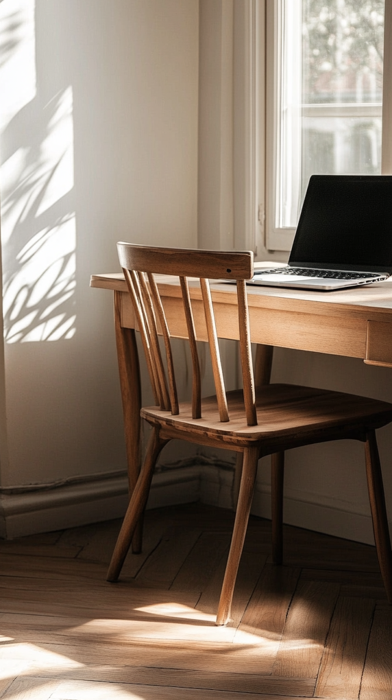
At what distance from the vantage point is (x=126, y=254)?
239 cm

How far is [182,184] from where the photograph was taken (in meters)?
3.32

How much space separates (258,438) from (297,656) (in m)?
0.46

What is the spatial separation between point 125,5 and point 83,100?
319 mm

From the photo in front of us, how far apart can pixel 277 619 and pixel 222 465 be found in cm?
100

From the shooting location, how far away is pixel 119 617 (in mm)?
2386

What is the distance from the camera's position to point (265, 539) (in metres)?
3.00

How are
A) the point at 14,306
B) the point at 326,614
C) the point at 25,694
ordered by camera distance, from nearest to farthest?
the point at 25,694, the point at 326,614, the point at 14,306

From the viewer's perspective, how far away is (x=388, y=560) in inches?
96.8

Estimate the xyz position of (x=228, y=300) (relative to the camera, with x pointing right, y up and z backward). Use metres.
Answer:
(0.07, 0.11, -2.45)

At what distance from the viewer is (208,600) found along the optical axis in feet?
8.24

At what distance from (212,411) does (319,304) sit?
1.41 ft

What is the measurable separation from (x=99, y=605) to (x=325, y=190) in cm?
119

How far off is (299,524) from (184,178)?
112 centimetres

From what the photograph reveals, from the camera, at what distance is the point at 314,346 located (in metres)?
2.29

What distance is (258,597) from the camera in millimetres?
2540

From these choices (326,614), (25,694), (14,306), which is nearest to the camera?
(25,694)

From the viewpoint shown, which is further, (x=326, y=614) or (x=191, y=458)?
(x=191, y=458)

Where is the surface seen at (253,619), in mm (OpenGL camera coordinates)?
(130, -609, -2399)

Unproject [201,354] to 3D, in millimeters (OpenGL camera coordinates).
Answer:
(18, -14, -3354)

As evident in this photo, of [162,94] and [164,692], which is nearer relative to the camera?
[164,692]

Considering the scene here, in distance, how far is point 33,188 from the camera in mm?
2962

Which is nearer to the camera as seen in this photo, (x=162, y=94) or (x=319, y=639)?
(x=319, y=639)
